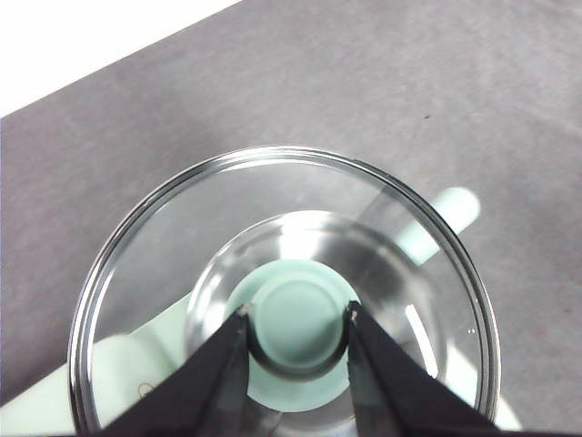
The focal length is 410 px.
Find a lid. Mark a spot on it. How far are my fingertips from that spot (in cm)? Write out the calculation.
Where the fingertips would meet: at (301, 318), depth ≈ 12.3 cm
Lid: at (191, 248), depth ≈ 40.1 cm
Ahead = object depth − fingertip depth = 40.1 − 12.3 = 27.8 cm
Right of the fingertips ≈ -10.4 cm
Down from the fingertips ≈ -0.1 cm
Straight-line distance = √(ahead² + right² + down²) = √(27.8² + (-10.4)² + (-0.1)²) = 29.7 cm
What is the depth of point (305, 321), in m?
0.11
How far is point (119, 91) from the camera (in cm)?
48.2
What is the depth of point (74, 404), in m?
0.15
